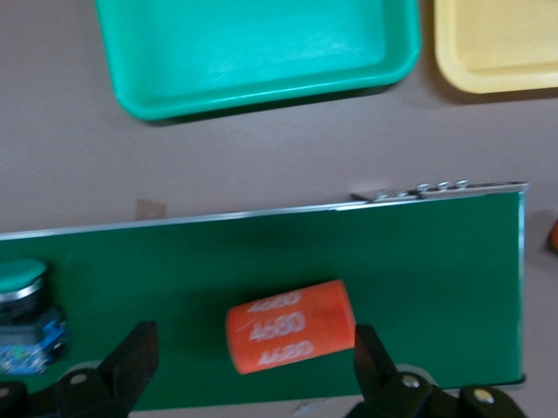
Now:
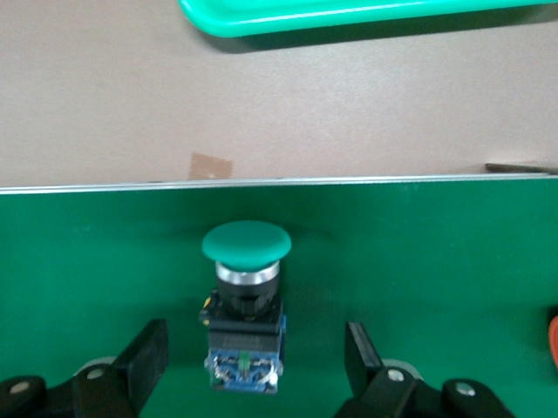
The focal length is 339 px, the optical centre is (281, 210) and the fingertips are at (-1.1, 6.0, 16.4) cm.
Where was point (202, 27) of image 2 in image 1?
[134, 113]
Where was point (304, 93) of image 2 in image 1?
[214, 151]
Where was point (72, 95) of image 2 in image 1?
[44, 162]
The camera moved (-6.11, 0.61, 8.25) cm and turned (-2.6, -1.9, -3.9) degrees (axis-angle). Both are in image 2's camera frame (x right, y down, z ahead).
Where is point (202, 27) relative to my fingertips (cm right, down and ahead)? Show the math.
Match in image 1: (134, 113)
Lens distortion: small
Without the rotation = (134, 113) rotated by (2.6, 1.9, 3.9) degrees = (153, 88)
Disparity in y = 88 - 27 = 61 px
Pixels from centre = 88 - 210 = -122 px
Depth = (focal length * move down - pixels from centre * move ahead) / disparity = (339 * 0.61 - (-122) * 8.25) / 61 = (206.79 - (-1006.5)) / 61 = 1213.29 / 61 = 19.9 cm
Right of the camera = (x - centre x) * depth / focal length = (202 - 281) * 19.9 / 339 = -4.6 cm
Down from the camera = (y - centre y) * depth / focal length = (27 - 210) * 19.9 / 339 = -10.7 cm
Offset = (right, down, depth) - fingertips = (-4.6, -10.7, 19.9) - (-1.1, 6.0, 16.4) = (-3.5, -16.7, 3.5) cm
Is that point where the fingertips would close? no
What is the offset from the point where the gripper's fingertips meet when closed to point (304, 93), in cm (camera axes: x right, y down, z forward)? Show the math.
Match in image 1: (214, 151)
Lens distortion: small
Without the rotation = (214, 151) rotated by (2.6, 1.9, 3.9) degrees = (230, 131)
Disparity in x = 230 - 304 = -74 px
Pixels from centre = 230 - 281 = -51 px
Depth = (focal length * move right - pixels from centre * move ahead) / disparity = (339 * (-6.11) - (-51) * 8.25) / (-74) = (-2071.29 - (-420.75)) / (-74) = -1650.54 / (-74) = 22.3 cm
Right of the camera = (x - centre x) * depth / focal length = (304 - 281) * 22.3 / 339 = 1.5 cm
Down from the camera = (y - centre y) * depth / focal length = (93 - 210) * 22.3 / 339 = -7.7 cm
Offset = (right, down, depth) - fingertips = (1.5, -7.7, 22.3) - (-1.1, 6.0, 16.4) = (2.6, -13.7, 5.9) cm
Is that point where the fingertips would close? no
